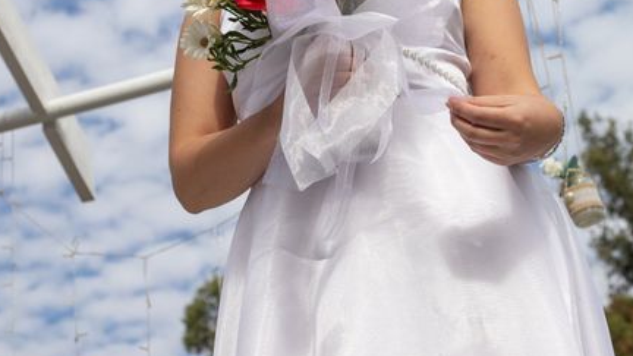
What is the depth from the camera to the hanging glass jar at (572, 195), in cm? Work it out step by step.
Edge pixels: (549, 157), (590, 227)
Actual size across the view ≈ 32.6 cm
Apparent size = √((590 − 549)² + (227 − 157)²) = 81 px
Focal length ≈ 1050 px
Distance = focal length × actual size / apparent size = 1050 × 32.6 / 81 = 422.6 cm
